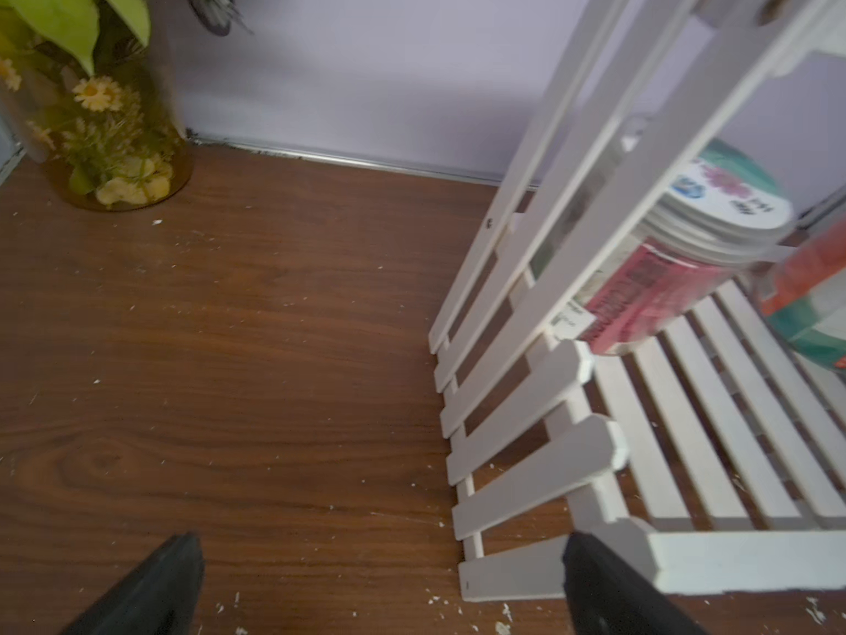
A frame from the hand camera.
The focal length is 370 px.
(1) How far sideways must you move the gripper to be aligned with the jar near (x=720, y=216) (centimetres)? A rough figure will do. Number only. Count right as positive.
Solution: 14
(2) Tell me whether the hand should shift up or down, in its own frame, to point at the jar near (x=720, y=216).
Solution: up
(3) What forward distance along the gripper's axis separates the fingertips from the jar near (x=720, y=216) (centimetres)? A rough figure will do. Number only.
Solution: 9
